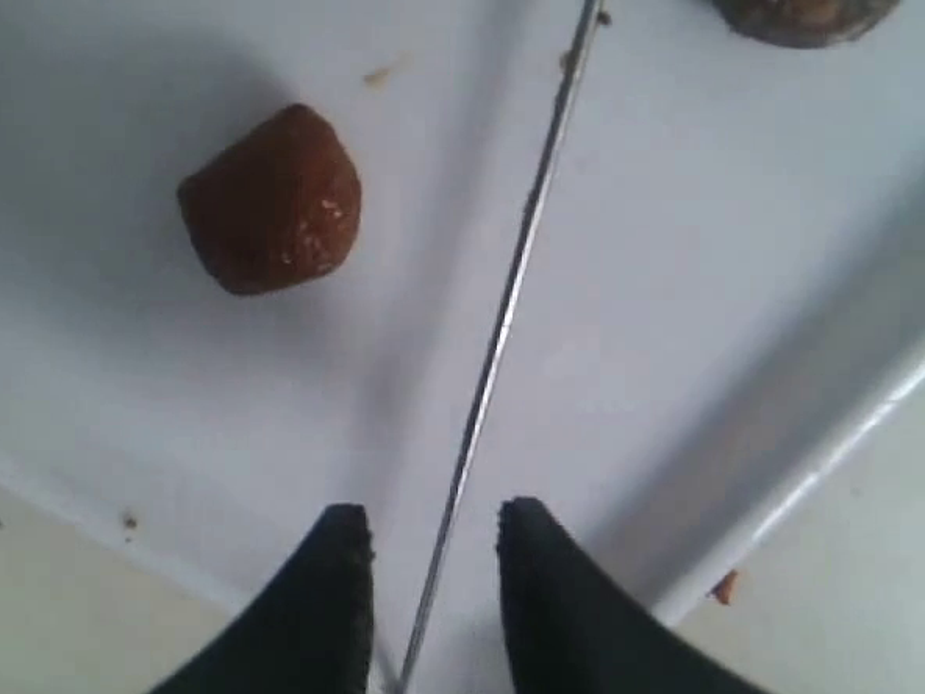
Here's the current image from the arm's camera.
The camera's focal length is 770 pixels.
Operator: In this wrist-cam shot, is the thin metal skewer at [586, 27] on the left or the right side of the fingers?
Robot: Right
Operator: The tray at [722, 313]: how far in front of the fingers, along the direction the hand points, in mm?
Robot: 21 mm
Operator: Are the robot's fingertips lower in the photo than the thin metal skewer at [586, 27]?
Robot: Yes
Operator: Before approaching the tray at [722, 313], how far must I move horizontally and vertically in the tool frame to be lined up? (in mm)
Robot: 49 mm to the right and 34 mm up
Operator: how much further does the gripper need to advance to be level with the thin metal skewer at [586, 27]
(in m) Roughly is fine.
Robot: 0.02 m
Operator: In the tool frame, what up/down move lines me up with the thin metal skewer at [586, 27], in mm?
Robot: 78 mm up
